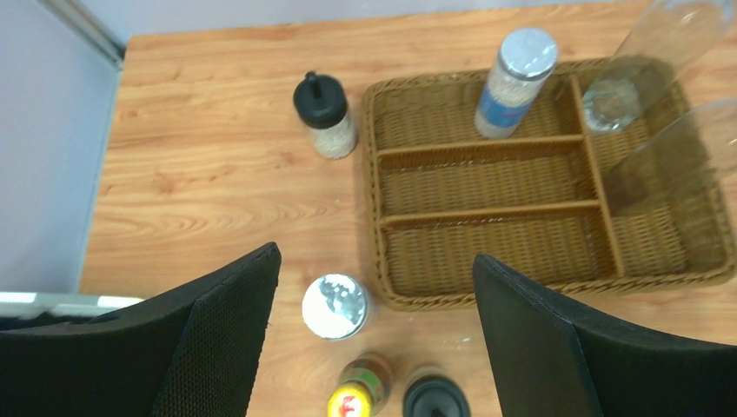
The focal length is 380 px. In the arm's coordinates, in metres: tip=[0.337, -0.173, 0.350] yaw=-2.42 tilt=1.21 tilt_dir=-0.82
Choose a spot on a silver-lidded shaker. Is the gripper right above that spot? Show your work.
Silver-lidded shaker: at (335, 306)
Spot straight below the gripper: (395, 316)
Offset right in the image ≈ -0.049 m
Offset up in the image ≈ -0.002 m
Image right, in the arm's axes = (cos(yaw), sin(yaw)) = (cos(-2.42), sin(-2.42)) = (-0.751, -0.661)
Image up, in the arm's axes = (-sin(yaw), cos(yaw)) = (0.661, -0.751)
Move = offset right · image right + offset up · image up = -0.049 · (-0.751, -0.661) + (-0.002) · (0.661, -0.751) = (0.035, 0.034) m
Goal = tip + move = (0.337, -0.173) + (0.035, 0.034) = (0.372, -0.139) m
Length of the move = √(0.035² + 0.034²) = 0.049 m
Lined up (within 0.02 m)? 0.049 ≥ 0.02, so no
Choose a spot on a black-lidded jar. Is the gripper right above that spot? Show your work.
Black-lidded jar: at (435, 400)
Spot straight below the gripper: (395, 316)
Offset right in the image ≈ 0.039 m
Offset up in the image ≈ -0.080 m
Image right, in the arm's axes = (cos(yaw), sin(yaw)) = (cos(-2.42), sin(-2.42)) = (-0.751, -0.661)
Image up, in the arm's axes = (-sin(yaw), cos(yaw)) = (0.661, -0.751)
Move = offset right · image right + offset up · image up = 0.039 · (-0.751, -0.661) + (-0.080) · (0.661, -0.751) = (-0.082, 0.034) m
Goal = tip + move = (0.337, -0.173) + (-0.082, 0.034) = (0.255, -0.139) m
Length of the move = √((-0.082)² + 0.034²) = 0.089 m
Lined up (within 0.02 m)? 0.089 ≥ 0.02, so no
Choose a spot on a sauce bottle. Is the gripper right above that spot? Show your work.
Sauce bottle: at (361, 395)
Spot straight below the gripper: (395, 316)
Offset right in the image ≈ -0.020 m
Offset up in the image ≈ -0.068 m
Image right, in the arm's axes = (cos(yaw), sin(yaw)) = (cos(-2.42), sin(-2.42)) = (-0.751, -0.661)
Image up, in the arm's axes = (-sin(yaw), cos(yaw)) = (0.661, -0.751)
Move = offset right · image right + offset up · image up = -0.020 · (-0.751, -0.661) + (-0.068) · (0.661, -0.751) = (-0.030, 0.064) m
Goal = tip + move = (0.337, -0.173) + (-0.030, 0.064) = (0.307, -0.109) m
Length of the move = √((-0.030)² + 0.064²) = 0.071 m
Lined up (within 0.02 m)? 0.071 ≥ 0.02, so no
